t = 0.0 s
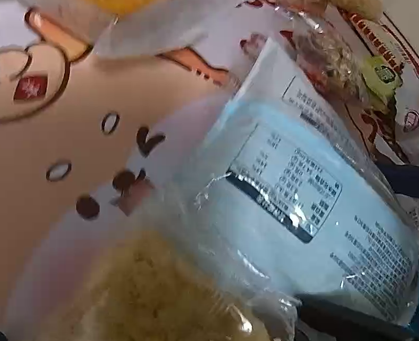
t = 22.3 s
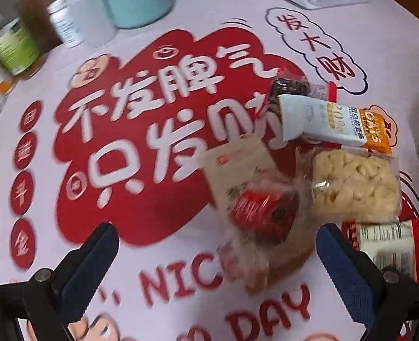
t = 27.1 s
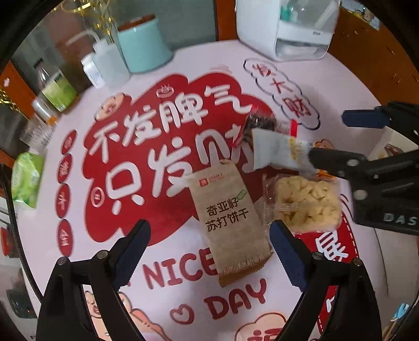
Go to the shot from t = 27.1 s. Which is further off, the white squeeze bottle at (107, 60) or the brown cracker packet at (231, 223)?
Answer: The white squeeze bottle
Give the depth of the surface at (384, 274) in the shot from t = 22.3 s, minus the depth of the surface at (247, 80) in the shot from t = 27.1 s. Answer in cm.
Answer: -18.6 cm
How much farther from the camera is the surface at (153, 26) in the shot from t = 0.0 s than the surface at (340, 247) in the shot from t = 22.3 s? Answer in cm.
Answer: 5.0 cm
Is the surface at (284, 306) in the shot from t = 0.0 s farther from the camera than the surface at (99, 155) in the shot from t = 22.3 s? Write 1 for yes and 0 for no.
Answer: 0
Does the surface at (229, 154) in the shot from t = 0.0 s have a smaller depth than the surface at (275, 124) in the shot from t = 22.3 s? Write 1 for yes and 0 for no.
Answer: 1
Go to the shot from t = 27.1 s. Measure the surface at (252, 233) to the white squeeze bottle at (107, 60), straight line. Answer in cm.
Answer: About 39.6 cm
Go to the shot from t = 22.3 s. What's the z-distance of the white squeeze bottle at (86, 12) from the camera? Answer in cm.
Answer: About 27.6 cm
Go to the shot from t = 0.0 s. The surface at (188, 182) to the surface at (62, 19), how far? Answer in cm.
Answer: About 9.8 cm
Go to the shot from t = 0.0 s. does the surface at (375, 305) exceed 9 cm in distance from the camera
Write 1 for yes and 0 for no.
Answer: 1
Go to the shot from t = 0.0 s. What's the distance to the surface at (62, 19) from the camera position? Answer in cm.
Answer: About 13.0 cm
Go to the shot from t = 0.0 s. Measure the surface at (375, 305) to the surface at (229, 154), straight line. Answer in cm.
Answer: About 8.9 cm
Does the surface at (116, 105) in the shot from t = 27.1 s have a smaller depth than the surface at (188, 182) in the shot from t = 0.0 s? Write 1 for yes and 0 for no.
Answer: 0
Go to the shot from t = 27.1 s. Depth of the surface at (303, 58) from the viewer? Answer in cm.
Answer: About 27.2 cm
